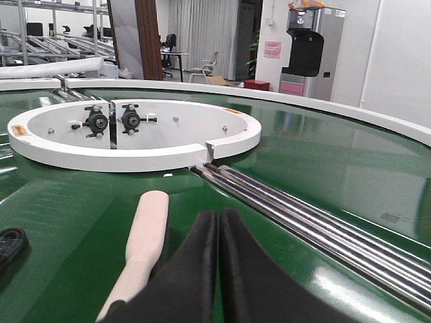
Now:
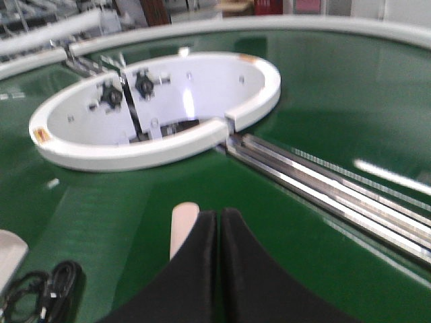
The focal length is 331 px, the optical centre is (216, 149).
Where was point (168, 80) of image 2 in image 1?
[154, 120]
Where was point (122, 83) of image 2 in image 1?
[110, 112]
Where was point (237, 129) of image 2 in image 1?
[215, 158]
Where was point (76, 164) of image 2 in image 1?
[48, 158]
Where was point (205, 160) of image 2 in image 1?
[179, 176]
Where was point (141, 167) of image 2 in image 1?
[113, 171]
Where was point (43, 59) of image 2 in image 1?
[37, 82]
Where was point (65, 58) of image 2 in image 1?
[58, 87]
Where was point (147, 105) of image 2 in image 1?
[128, 139]
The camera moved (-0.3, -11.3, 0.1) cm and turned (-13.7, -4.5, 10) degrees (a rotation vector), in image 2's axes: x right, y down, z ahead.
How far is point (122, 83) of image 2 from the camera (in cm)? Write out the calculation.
In image 1: (110, 112)
Lens distortion: small
With the camera's turn undone = (110, 112) rotated by (13.7, 4.5, -10) degrees = (122, 48)
Shift in y = 48 − 83 = -35 px
Pixels from centre = 48 − 149 = -101 px
Depth = (focal length × move down − pixels from centre × move ahead) ÷ shift = (331 × (-11.3) − (-101) × 0.1) ÷ (-35) = (-3740.3 − (-10.1)) ÷ (-35) = -3730.2 ÷ (-35) = 106.6 cm
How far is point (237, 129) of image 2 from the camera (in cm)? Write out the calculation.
In image 1: (215, 158)
Lens distortion: small
With the camera's turn undone = (215, 158) rotated by (13.7, 4.5, -10) degrees = (236, 76)
Shift in y = 76 − 129 = -53 px
Pixels from centre = 76 − 149 = -73 px
Depth = (focal length × move down − pixels from centre × move ahead) ÷ shift = (331 × (-11.3) − (-73) × 0.1) ÷ (-53) = (-3740.3 − (-7.3)) ÷ (-53) = -3733 ÷ (-53) = 70.4 cm
